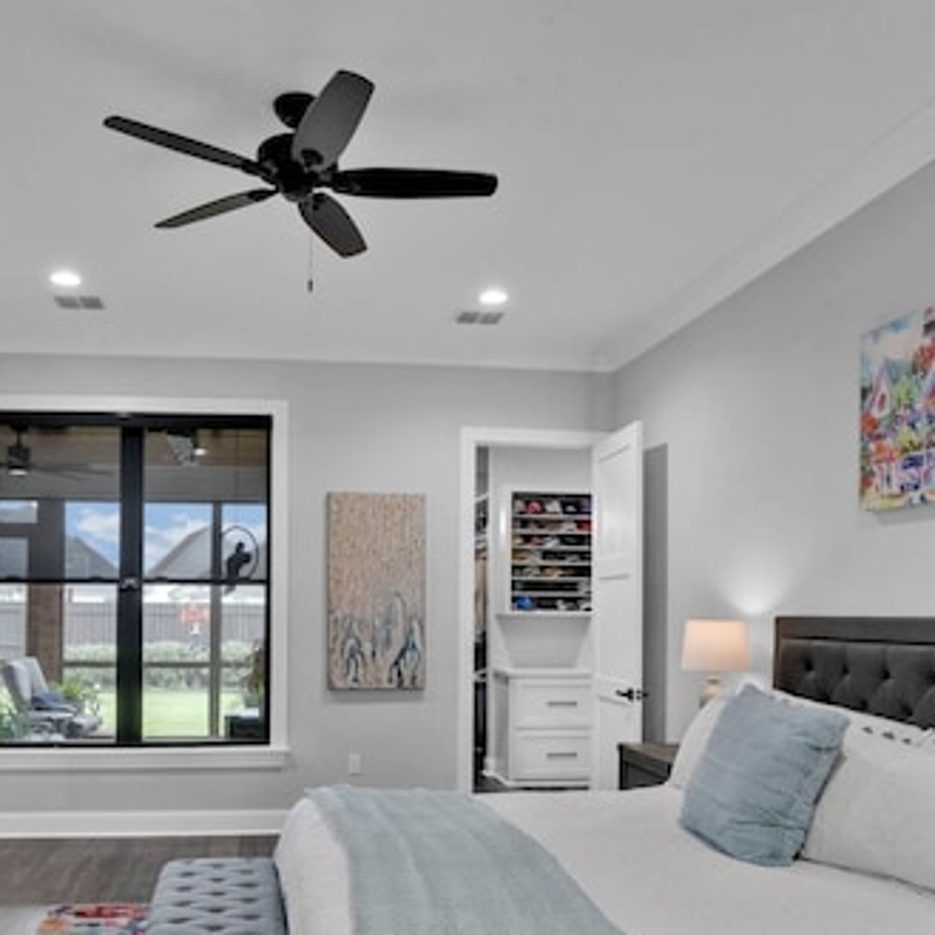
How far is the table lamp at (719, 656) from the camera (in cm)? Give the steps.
Edge pixels: (701, 618), (701, 705)
Physical span ≈ 33.8 cm
Span in pixels = 705 − 618 = 87 px
Focal length ≈ 900 px
Distance from the camera = focal length × physical span ÷ span in pixels = 900 × 33.8 ÷ 87 = 349.7 cm
